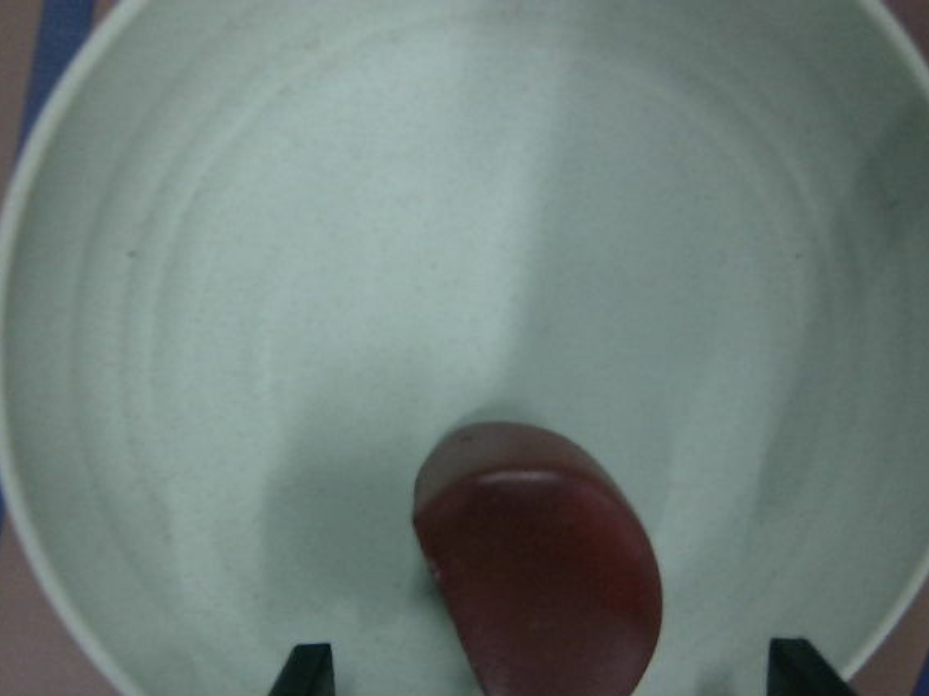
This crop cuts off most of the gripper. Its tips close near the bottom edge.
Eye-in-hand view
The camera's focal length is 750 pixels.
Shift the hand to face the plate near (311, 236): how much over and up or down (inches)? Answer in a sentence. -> The gripper is lined up with the plate once it moves 2 inches left and 4 inches up.
